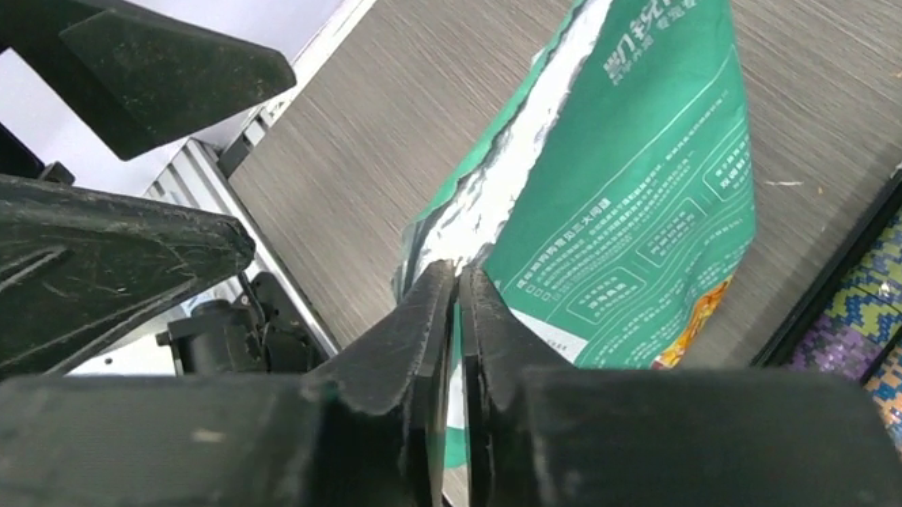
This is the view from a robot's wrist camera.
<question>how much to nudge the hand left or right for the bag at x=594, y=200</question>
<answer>right 1.9 inches</answer>
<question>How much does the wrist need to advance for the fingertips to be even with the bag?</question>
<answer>2.0 inches</answer>
